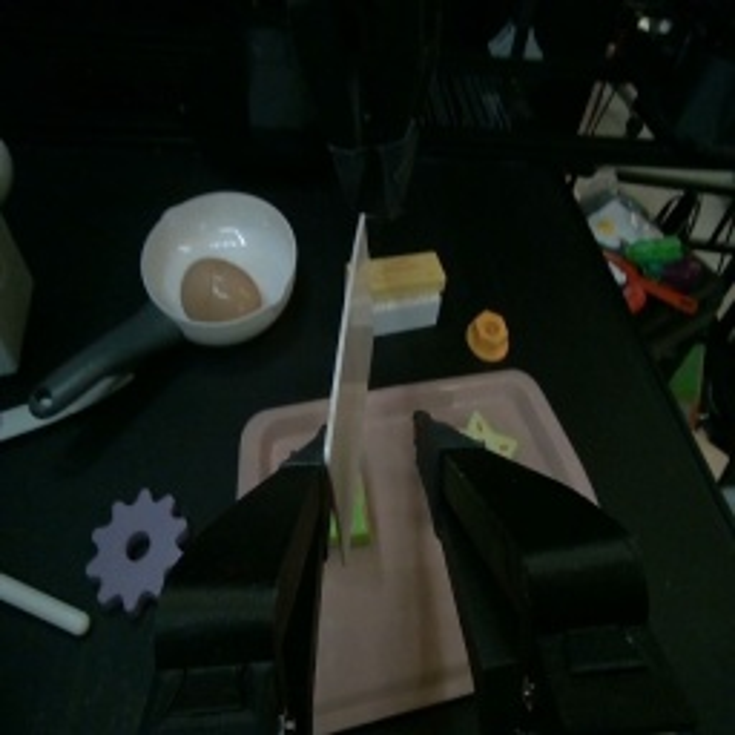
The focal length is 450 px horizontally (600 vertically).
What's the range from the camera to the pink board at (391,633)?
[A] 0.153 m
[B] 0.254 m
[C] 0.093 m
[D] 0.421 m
[B] 0.254 m
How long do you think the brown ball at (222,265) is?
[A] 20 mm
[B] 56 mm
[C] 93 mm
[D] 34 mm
[B] 56 mm
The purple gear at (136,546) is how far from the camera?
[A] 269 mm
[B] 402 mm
[A] 269 mm
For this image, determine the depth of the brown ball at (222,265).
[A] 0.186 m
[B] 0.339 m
[B] 0.339 m
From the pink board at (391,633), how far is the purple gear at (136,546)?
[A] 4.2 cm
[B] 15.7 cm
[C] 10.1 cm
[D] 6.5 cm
[B] 15.7 cm
